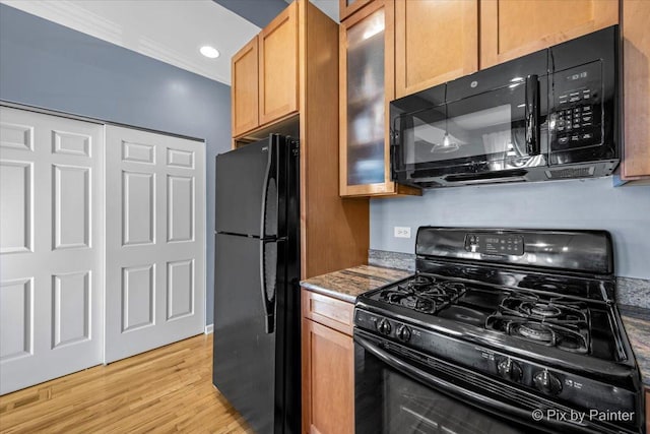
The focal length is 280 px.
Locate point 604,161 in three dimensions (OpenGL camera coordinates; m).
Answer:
(0.90, 0.18, -0.90)

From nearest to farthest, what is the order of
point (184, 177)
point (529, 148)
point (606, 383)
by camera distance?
point (606, 383) → point (529, 148) → point (184, 177)

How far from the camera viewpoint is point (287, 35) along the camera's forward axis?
1590 millimetres

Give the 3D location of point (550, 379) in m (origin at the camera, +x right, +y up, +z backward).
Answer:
(0.57, -0.41, -0.70)

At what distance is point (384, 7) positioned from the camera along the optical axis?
4.87ft

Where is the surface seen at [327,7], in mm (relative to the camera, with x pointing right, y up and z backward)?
(22, 1775, -2363)

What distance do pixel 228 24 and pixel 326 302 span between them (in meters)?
2.33

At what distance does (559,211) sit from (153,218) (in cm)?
301

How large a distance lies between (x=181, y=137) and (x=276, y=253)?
204 centimetres

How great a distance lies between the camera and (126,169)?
2.48 m

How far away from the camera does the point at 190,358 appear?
99.3 inches

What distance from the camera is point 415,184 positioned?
1.51 metres

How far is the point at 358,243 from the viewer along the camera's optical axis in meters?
1.84

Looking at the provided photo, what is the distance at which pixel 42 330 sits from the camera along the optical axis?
84.0 inches

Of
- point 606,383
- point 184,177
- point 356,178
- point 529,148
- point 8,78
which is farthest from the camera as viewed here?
point 184,177

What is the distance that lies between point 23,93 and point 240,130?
1552 mm

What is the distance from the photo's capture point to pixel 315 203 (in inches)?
61.2

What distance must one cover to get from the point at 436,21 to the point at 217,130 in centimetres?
241

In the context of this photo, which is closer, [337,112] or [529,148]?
[529,148]

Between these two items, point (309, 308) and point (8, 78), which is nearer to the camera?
point (309, 308)

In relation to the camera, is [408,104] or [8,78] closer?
[408,104]

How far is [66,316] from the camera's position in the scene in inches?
88.3

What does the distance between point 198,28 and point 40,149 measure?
5.04 feet
